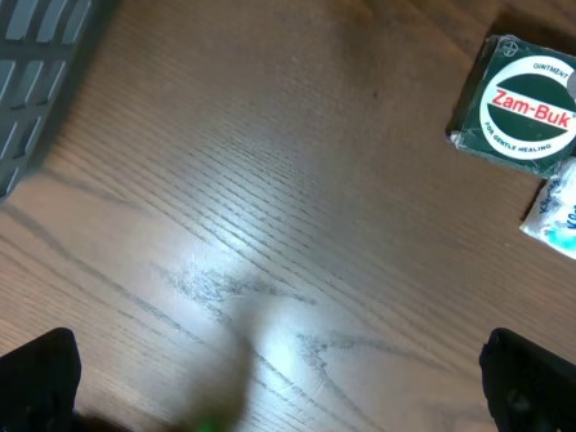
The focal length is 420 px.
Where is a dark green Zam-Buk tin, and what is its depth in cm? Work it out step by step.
Location: (528, 101)
Edge pixels: (509, 164), (548, 49)
Span in pixels = √((548 − 509)² + (164 − 49)²) = 121 px
True span ≈ 6.3 cm
Distance from the camera = focal length × true span ÷ span in pixels = 420 × 6.3 ÷ 121 = 21.9 cm
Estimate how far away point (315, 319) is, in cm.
30.6
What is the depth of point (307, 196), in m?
0.284
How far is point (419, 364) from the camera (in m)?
0.304
